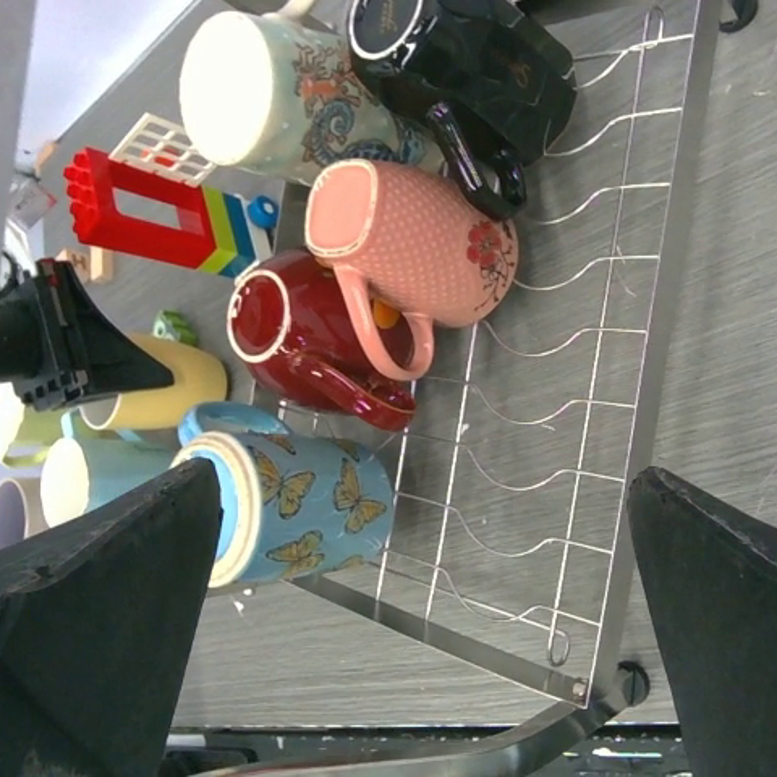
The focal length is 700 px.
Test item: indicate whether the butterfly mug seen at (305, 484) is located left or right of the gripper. left
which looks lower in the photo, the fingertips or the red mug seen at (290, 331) the fingertips
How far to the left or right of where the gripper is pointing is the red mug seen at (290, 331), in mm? left 80 mm
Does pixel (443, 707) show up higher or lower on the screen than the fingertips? lower
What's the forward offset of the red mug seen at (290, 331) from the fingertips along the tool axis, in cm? approx. 20.3 cm
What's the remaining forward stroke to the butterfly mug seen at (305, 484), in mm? approx. 129 mm
